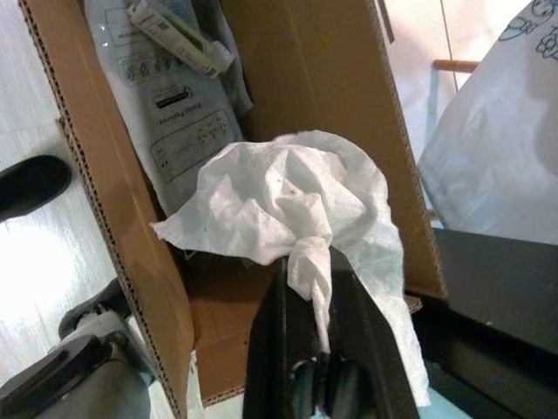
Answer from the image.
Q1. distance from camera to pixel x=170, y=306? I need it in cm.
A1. Approximately 27.2 centimeters

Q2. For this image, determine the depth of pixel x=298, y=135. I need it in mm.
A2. Approximately 146 millimeters

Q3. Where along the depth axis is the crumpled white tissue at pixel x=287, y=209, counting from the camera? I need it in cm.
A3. Approximately 10.4 centimeters

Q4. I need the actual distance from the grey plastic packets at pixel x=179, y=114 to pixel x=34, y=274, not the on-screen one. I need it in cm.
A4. Approximately 38.4 centimeters

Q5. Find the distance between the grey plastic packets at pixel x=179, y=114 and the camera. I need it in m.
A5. Approximately 0.388 meters

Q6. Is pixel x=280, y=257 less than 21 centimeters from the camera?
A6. Yes

